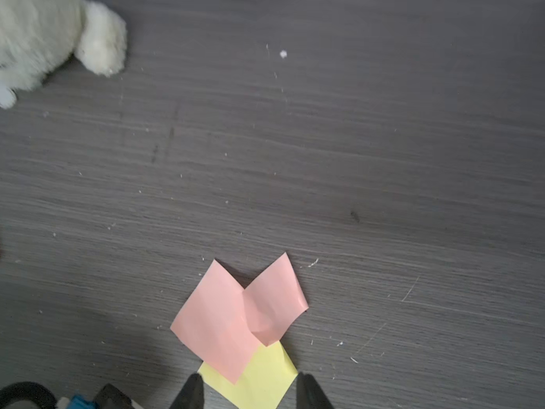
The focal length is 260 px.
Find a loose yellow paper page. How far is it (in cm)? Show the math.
Position in the image: (258, 393)
Opposite edges: (229, 400), (273, 344)
Size in the image = √((273 - 229)² + (400 - 344)²) = 71 px
True size ≈ 6.3 cm
Depth = focal length · true size / size in the image = 260 · 6.3 / 71 = 23.1 cm
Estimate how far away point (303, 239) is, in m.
0.261
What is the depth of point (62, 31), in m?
0.239
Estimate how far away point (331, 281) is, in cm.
25.4
